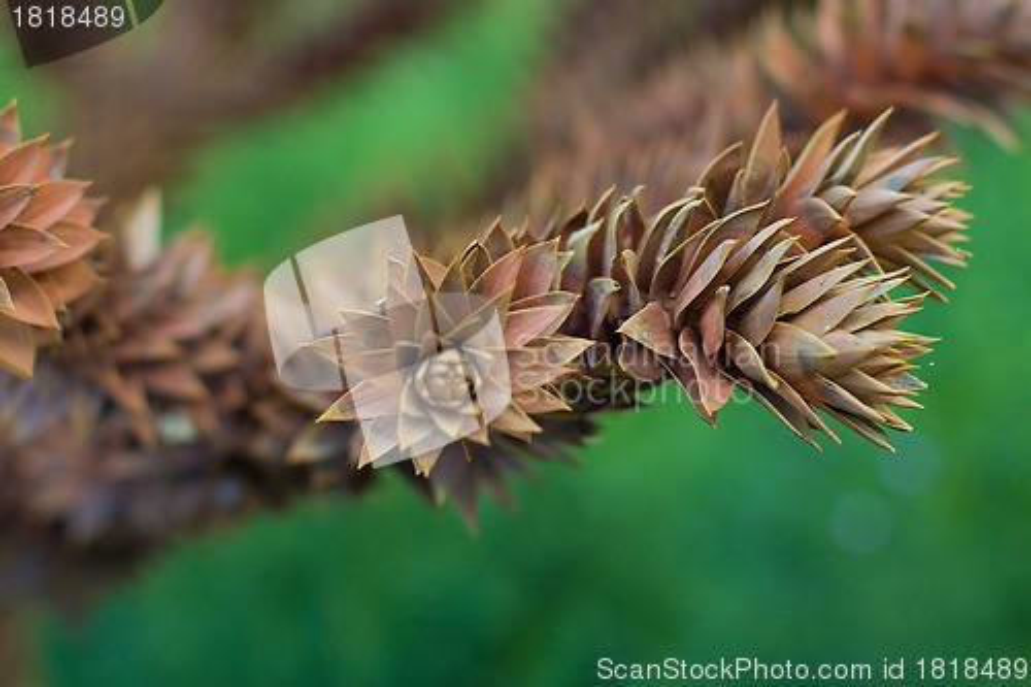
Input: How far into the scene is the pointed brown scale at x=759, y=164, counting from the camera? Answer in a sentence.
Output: Along the camera's viewing axis, the pointed brown scale at x=759, y=164 is 40 centimetres out.
